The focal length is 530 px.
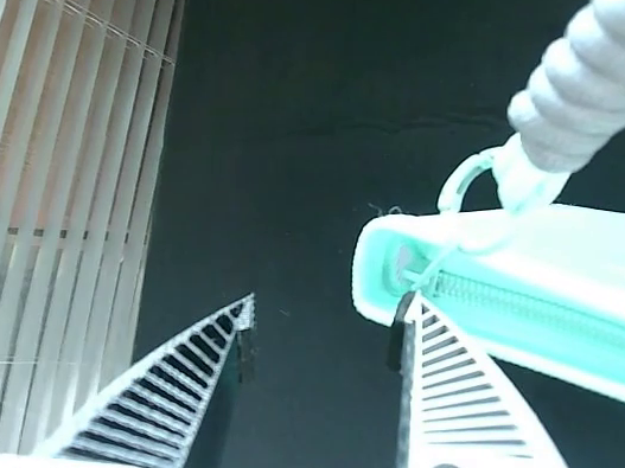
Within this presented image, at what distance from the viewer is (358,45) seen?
0.418 m

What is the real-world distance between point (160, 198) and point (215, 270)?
0.377 feet

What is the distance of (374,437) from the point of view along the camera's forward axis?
1.159 ft

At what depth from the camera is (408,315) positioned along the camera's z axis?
12.0 centimetres

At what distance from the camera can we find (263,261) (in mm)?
437

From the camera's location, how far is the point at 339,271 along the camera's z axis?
15.43 inches

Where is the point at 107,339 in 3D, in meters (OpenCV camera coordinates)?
(-0.204, 0.105, 0.531)

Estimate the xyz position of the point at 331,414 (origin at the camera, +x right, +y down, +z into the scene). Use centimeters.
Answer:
(1.3, 12.6, 37.5)

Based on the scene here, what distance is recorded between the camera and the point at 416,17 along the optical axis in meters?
0.390

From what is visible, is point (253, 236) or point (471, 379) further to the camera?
point (253, 236)

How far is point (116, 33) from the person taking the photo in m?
0.532

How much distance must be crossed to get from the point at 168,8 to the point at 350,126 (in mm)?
298

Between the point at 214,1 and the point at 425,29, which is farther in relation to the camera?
the point at 214,1

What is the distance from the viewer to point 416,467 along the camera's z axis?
7.5 cm

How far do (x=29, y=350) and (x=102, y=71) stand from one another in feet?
0.887

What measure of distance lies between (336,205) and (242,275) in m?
0.105
